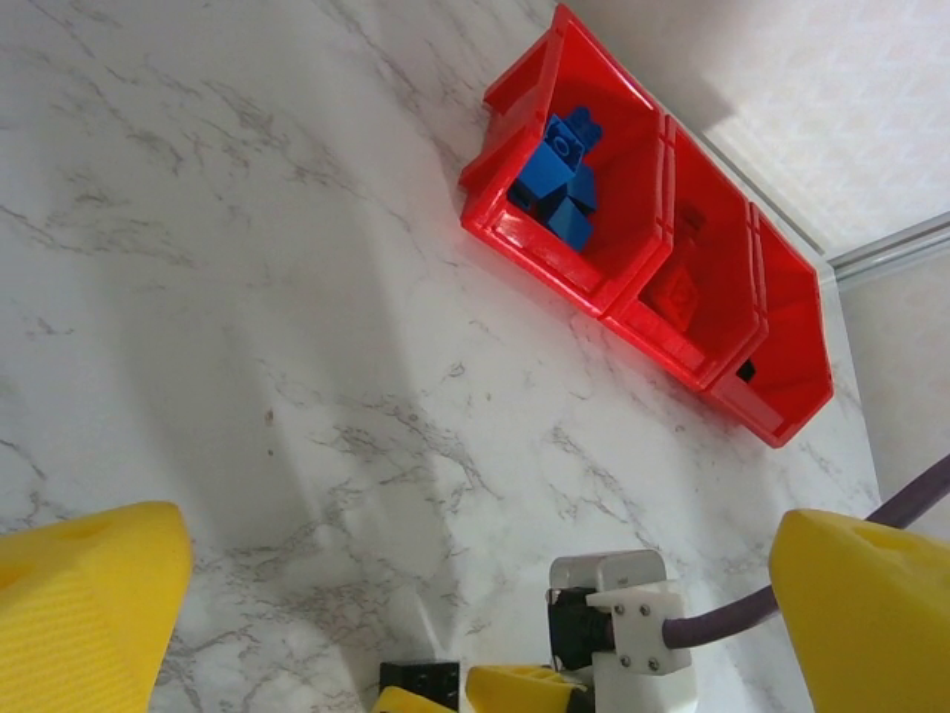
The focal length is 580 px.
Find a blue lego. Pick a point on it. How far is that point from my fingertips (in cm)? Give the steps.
Where the fingertips would meet: at (478, 535), depth ≈ 9.5 cm
Blue lego: at (552, 164), depth ≈ 36.2 cm
Ahead = object depth − fingertip depth = 36.2 − 9.5 = 26.7 cm
Right of the fingertips ≈ 4.9 cm
Down from the fingertips ≈ -14.8 cm
Total distance = √(ahead² + right² + down²) = √(26.7² + 4.9² + (-14.8)²) = 30.9 cm
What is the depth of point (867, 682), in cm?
7.6
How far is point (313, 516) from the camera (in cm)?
26.5
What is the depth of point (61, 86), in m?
0.25
